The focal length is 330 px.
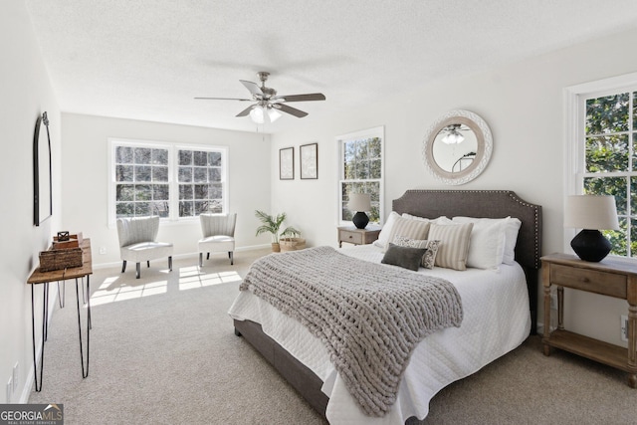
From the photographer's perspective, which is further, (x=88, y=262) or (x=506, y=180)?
(x=506, y=180)

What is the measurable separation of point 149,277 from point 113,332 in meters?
1.96

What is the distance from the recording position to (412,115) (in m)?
4.12

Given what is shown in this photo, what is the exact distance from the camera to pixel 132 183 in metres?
5.76

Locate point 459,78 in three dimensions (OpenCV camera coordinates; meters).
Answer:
(1.55, -1.48, 3.60)

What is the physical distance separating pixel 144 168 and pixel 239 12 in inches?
175

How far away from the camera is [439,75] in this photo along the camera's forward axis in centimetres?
352

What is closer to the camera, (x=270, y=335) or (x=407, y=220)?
(x=270, y=335)

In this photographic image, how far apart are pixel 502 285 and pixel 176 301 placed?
11.3 ft

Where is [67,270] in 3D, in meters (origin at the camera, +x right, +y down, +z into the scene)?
(-1.81, 0.42, 2.36)

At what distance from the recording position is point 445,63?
3.19m

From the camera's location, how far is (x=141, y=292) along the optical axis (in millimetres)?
4234

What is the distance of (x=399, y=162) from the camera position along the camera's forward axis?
430cm

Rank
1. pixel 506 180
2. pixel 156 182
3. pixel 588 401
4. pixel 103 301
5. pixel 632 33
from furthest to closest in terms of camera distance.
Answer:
pixel 156 182, pixel 103 301, pixel 506 180, pixel 632 33, pixel 588 401

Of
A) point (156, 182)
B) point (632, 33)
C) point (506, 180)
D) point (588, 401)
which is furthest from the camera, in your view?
point (156, 182)

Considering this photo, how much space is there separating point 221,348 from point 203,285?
1.94 m

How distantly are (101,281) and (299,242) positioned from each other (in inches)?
121

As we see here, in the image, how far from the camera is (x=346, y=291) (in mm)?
2016

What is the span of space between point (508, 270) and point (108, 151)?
235 inches

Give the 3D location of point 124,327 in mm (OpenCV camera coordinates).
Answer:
(-1874, 1118, 3168)

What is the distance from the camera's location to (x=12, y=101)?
1.89 metres

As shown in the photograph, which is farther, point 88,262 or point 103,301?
point 103,301

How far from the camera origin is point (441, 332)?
6.75ft
